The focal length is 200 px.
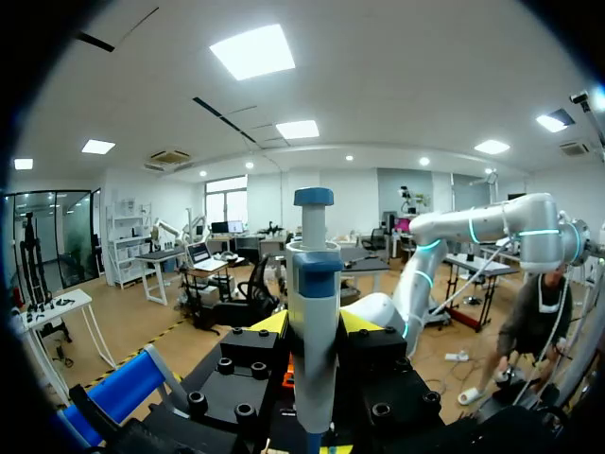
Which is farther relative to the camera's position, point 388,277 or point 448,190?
point 448,190

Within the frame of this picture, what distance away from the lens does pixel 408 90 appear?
159.1cm

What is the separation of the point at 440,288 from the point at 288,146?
385.5 cm

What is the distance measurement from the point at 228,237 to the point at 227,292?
9.658 feet

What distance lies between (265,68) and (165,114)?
58.09 inches

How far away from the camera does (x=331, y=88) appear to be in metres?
1.747

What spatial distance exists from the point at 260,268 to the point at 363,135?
290.5cm

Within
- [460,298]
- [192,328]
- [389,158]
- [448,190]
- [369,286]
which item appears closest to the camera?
[192,328]

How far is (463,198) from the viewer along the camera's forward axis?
4.760 metres

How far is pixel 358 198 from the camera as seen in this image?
5.184 meters

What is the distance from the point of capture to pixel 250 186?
17.724 feet

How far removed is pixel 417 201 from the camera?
2161mm

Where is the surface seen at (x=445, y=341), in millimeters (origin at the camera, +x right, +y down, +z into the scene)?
(1364, 1077, 1524)

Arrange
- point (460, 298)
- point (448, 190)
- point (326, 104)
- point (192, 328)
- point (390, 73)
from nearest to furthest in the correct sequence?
point (390, 73)
point (192, 328)
point (326, 104)
point (460, 298)
point (448, 190)

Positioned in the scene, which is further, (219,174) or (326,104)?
(219,174)

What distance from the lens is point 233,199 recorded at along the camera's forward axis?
17.893ft

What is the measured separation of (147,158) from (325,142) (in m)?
3.618

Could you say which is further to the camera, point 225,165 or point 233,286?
point 225,165

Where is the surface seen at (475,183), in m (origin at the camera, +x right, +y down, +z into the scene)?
(4.669, -1.522, 4.203)

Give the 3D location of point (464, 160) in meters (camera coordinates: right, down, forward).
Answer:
(3.614, -1.830, 3.520)

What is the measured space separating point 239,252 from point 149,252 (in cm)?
244.9

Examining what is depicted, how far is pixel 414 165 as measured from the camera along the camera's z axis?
454.2 centimetres

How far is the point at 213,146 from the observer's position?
311.2cm
